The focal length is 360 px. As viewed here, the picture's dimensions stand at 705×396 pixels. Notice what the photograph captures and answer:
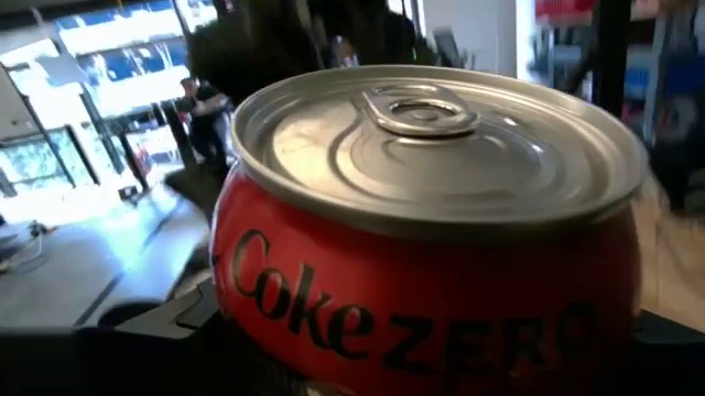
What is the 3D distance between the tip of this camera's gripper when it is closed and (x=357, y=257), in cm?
5.9

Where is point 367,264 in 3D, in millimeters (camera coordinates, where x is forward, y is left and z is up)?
(52, -2, -9)

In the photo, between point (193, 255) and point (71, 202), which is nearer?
point (193, 255)

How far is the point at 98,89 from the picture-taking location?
12.446 ft

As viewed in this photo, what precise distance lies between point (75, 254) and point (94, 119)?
171.1 cm

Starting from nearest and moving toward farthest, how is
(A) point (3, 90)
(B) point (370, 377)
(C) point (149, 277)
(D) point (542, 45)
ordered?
(B) point (370, 377), (C) point (149, 277), (D) point (542, 45), (A) point (3, 90)

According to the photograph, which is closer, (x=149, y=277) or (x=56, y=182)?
(x=149, y=277)

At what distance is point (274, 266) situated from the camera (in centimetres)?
5.8

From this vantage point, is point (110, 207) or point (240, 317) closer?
point (240, 317)

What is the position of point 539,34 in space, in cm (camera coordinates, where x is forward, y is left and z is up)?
(324.8, -168.2, 153.8)

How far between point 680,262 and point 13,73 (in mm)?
5206

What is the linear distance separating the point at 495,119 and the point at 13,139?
5.249 meters

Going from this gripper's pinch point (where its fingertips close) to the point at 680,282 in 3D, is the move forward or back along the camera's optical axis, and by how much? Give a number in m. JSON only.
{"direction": "forward", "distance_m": 0.277}

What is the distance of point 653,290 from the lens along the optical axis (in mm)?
383

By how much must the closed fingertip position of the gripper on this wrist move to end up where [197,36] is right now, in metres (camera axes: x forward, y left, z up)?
(0.068, 0.090, 0.102)

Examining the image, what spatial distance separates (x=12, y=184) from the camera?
391.4 centimetres

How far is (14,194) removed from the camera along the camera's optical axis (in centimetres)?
394.7

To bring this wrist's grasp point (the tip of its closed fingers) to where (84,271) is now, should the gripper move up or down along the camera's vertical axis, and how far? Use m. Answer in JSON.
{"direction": "down", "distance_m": 0.503}

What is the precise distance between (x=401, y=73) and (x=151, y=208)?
13.533 ft

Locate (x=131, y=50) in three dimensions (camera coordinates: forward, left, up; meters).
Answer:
(3.729, 2.373, 1.605)

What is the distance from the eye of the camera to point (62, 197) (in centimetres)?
402.5

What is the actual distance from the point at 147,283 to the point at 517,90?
8.778ft

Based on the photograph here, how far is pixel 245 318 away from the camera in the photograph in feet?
0.200

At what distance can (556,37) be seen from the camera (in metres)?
3.093

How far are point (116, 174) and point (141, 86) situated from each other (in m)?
1.051

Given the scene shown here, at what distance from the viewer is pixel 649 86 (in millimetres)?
2562

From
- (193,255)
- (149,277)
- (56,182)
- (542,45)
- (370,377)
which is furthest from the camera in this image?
(56,182)
